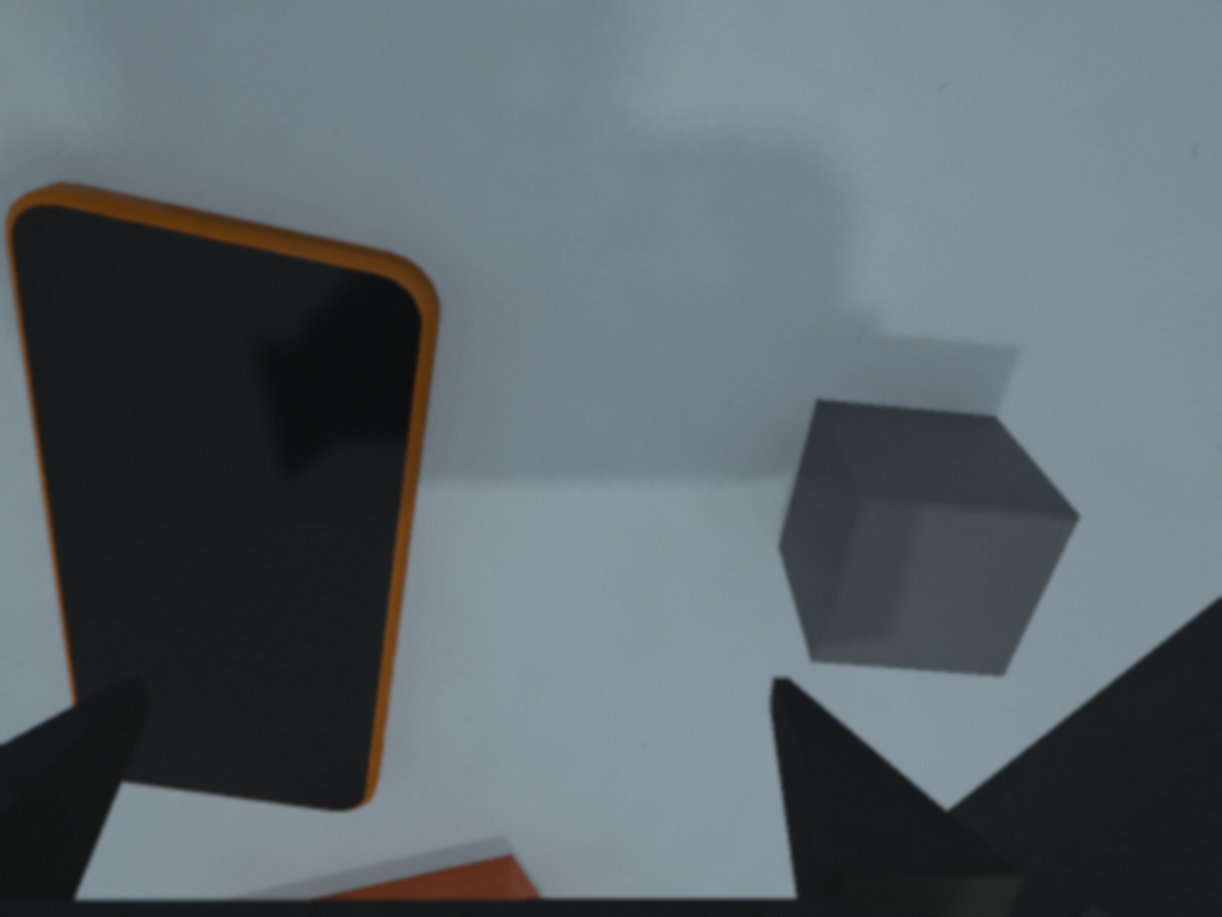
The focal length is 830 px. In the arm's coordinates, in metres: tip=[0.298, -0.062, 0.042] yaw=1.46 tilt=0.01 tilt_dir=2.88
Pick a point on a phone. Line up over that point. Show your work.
Phone: pixel (225, 481)
Where the gripper would land: (491, 533)
Error right in the picture ≈ -0.049 m
Error up in the picture ≈ 0.019 m
Picture right, in the arm's axes = (cos(yaw), sin(yaw)) = (cos(1.46), sin(1.46)) = (0.111, 0.994)
Picture up, in the arm's axes = (-sin(yaw), cos(yaw)) = (-0.994, 0.111)
Move = error right × picture right + error up × picture up = -0.049 × (0.111, 0.994) + 0.019 × (-0.994, 0.111) = (-0.024, -0.047) m
New position = tip + move = (0.298, -0.062) + (-0.024, -0.047) = (0.274, -0.109) m
Length of the move = √((-0.024)² + (-0.047)²) = 0.053 m
Lined up to begin with (within 0.02 m)? 0.053 ≥ 0.02, so no
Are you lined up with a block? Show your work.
Block: pixel (920, 538)
Where the gripper would land: (491, 533)
Error right in the picture ≈ 0.077 m
Error up in the picture ≈ 0.025 m
Picture right, in the arm's axes = (cos(yaw), sin(yaw)) = (cos(1.46), sin(1.46)) = (0.111, 0.994)
Picture up, in the arm's axes = (-sin(yaw), cos(yaw)) = (-0.994, 0.111)
Move = error right × picture right + error up × picture up = 0.077 × (0.111, 0.994) + 0.025 × (-0.994, 0.111) = (-0.016, 0.079) m
New position = tip + move = (0.298, -0.062) + (-0.016, 0.079) = (0.282, 0.017) m
Length of the move = √((-0.016)² + 0.079²) = 0.081 m
Lined up (within 0.02 m)? 0.081 ≥ 0.02, so no
